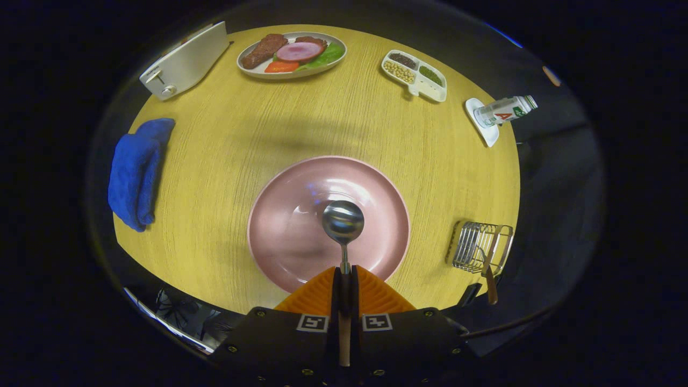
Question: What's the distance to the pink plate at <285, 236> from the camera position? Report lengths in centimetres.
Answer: Around 20.5 centimetres.

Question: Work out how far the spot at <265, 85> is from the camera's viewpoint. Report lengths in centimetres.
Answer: I'd say 20.7 centimetres.

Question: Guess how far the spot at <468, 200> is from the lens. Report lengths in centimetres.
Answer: 30.0 centimetres, roughly.

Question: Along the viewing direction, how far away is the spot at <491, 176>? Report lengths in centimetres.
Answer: About 32.9 centimetres.

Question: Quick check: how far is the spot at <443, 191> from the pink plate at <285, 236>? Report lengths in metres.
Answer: Roughly 0.271 metres.

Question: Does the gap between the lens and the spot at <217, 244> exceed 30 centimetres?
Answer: No.

